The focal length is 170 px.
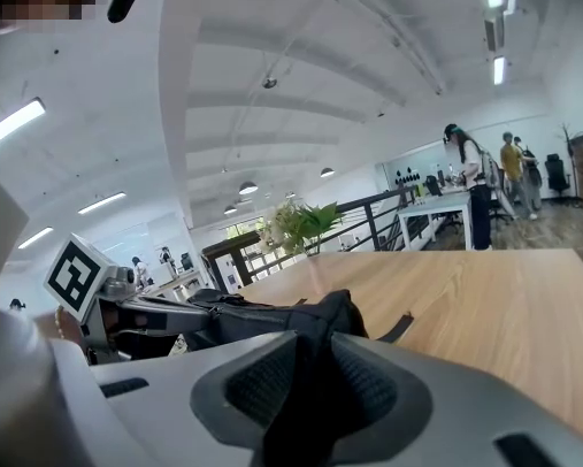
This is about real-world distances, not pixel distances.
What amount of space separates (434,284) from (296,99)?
4.439 metres

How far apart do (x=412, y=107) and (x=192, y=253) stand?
7509 millimetres

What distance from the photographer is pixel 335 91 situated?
10.919 feet

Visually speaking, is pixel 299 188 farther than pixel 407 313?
Yes

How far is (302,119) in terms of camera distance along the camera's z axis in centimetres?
429.0

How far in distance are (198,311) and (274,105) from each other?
4.458 metres

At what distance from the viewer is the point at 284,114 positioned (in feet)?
12.802

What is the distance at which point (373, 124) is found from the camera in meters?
4.801

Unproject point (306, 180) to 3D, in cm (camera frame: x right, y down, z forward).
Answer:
(53.4, -200.8, 640.7)

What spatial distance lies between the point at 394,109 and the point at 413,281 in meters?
6.040

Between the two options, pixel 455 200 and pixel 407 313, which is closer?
pixel 407 313

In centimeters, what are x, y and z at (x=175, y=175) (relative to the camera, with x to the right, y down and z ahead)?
(-162.7, -82.6, 221.1)

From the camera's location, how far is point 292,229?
1.613 feet

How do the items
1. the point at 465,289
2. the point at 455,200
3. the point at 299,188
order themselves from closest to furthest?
the point at 465,289 < the point at 455,200 < the point at 299,188

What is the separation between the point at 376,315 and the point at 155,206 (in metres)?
5.421

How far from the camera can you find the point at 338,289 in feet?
1.683

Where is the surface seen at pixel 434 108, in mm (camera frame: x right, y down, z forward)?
(3719, -3557, 3302)

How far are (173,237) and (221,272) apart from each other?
4635 millimetres

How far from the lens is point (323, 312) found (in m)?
0.116

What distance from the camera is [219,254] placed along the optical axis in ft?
3.159

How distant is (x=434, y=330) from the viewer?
0.695ft

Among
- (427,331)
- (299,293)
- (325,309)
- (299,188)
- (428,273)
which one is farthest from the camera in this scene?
(299,188)

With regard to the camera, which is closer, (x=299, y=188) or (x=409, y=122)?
(x=409, y=122)
